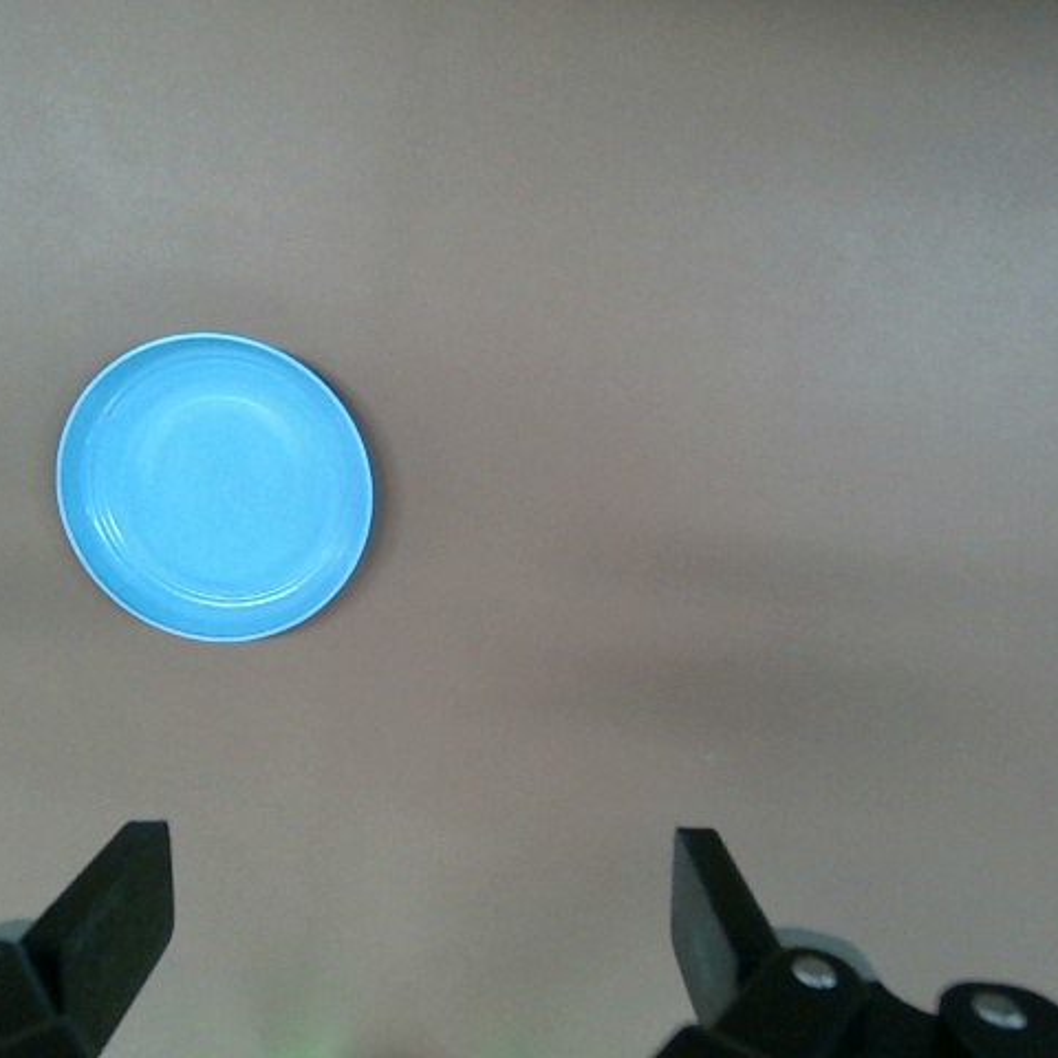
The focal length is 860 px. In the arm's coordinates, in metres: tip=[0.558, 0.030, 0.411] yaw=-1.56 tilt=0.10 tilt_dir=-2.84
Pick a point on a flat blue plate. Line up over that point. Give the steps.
Flat blue plate: at (217, 488)
Where the gripper would land: (445, 493)
Offset right in the image ≈ -0.148 m
Offset up in the image ≈ 0.009 m
Image right, in the arm's axes = (cos(yaw), sin(yaw)) = (cos(-1.56), sin(-1.56)) = (0.011, -1.000)
Image up, in the arm's axes = (-sin(yaw), cos(yaw)) = (1.000, 0.011)
Move = offset right * image right + offset up * image up = -0.148 * (0.011, -1.000) + 0.009 * (1.000, 0.011) = (0.007, 0.148) m
Goal = tip + move = (0.558, 0.030) + (0.007, 0.148) = (0.565, 0.178) m
Distance to move = sqrt(0.007^2 + 0.148^2) = 0.148 m
Already lined up (within 0.02 m)? 0.148 >= 0.02, so no
